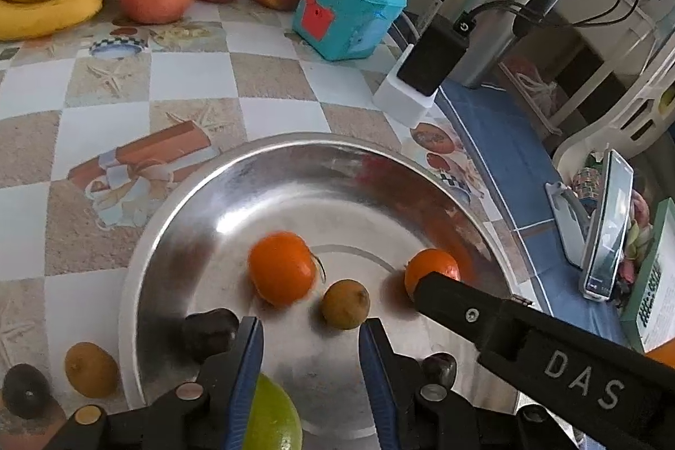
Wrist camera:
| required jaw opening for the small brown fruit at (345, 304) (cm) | 2.7 |
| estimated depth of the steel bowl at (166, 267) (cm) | 15.2 |
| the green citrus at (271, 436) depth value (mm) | 120 |
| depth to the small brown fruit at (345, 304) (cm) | 17.3 |
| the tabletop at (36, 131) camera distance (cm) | 17.5 |
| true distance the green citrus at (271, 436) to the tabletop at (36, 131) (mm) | 232 |
